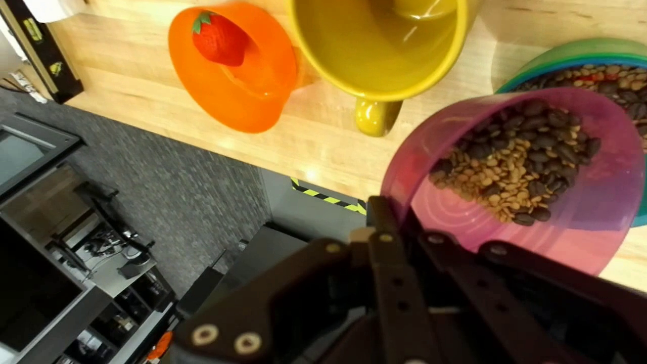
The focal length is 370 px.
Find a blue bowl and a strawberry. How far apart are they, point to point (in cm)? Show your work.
Blue bowl: at (560, 58), depth ≈ 19.6 cm
Strawberry: at (220, 41), depth ≈ 30.7 cm
Difference in the image plane ≈ 21.7 cm
Depth difference = 30.7 - 19.6 = 11.1 cm
Straight-line distance = √(difference in the image plane² + depth difference²) = √(21.7² + 11.1²) = 24.4 cm
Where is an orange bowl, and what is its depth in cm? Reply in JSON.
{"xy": [243, 96], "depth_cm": 38.0}
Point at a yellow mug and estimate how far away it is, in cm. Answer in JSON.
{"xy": [379, 66], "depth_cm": 21.0}
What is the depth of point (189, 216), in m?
3.322
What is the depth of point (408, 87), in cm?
18.6
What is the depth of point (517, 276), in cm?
11.0
